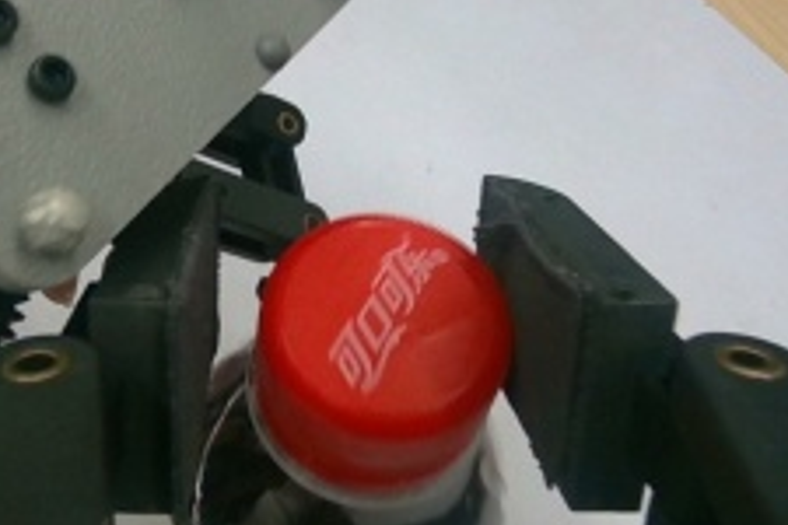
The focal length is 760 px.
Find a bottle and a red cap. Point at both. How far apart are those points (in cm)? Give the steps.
Bottle: pixel (348, 519), depth ≈ 11.4 cm
Red cap: pixel (383, 327), depth ≈ 10.5 cm
Difference in the image plane ≈ 3.1 cm
Depth difference = 11.4 - 10.5 = 0.9 cm
Distance = sqrt(difference in the image plane^2 + depth difference^2) = sqrt(3.1^2 + 0.9^2) = 3.2 cm
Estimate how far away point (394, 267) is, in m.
0.111
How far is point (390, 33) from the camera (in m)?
0.432
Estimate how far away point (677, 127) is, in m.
0.399
